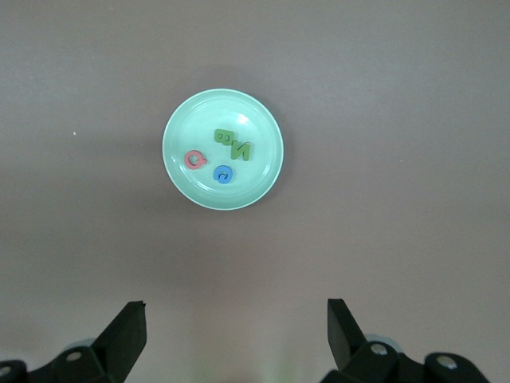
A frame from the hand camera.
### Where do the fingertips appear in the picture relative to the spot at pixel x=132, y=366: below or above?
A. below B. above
B

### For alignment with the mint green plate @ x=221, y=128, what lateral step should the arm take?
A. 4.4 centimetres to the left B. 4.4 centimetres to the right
A

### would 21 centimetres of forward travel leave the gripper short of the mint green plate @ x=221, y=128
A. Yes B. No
A

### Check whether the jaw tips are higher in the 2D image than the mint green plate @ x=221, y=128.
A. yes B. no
B

